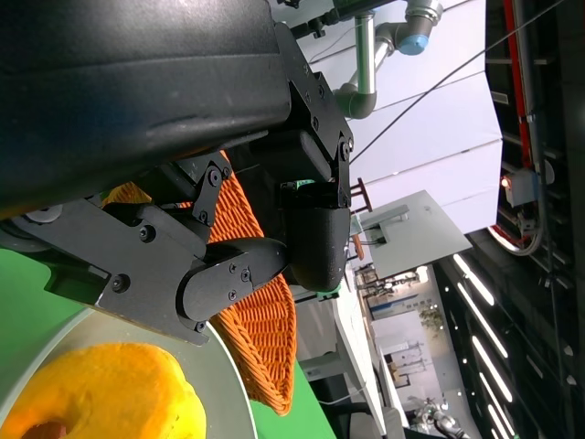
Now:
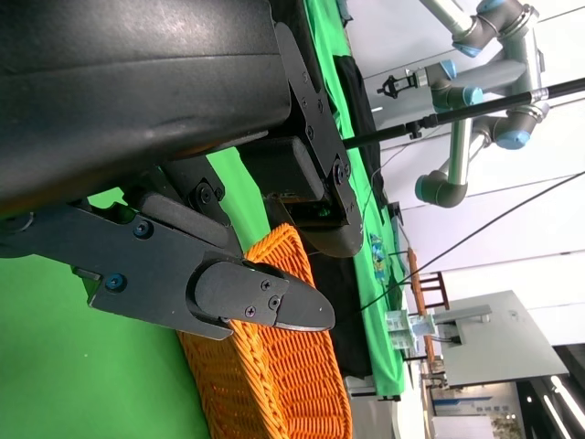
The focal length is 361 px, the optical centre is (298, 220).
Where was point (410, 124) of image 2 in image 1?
[313, 22]
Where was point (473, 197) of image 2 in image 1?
[383, 109]
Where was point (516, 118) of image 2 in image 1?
[415, 22]
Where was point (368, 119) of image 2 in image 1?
hidden
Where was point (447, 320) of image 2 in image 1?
[372, 225]
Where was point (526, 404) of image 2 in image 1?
[445, 294]
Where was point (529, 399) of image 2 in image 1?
[447, 289]
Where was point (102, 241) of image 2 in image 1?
on the gripper
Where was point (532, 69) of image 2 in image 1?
out of view
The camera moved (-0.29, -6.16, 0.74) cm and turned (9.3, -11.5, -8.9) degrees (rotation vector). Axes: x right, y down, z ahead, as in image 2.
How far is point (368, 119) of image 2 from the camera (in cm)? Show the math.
Match in image 1: hidden, so can't triangulate
Estimated depth: about 121.4 cm
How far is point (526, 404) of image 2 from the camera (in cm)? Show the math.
Match in image 1: (445, 294)
Lens distortion: small
With the camera's turn undone = (445, 294) rotated by (-9.3, 11.5, 8.9) degrees = (529, 403)
Parallax in x = 529 - 526 = 3 px, too small to triangulate
Estimated depth: about 470.1 cm
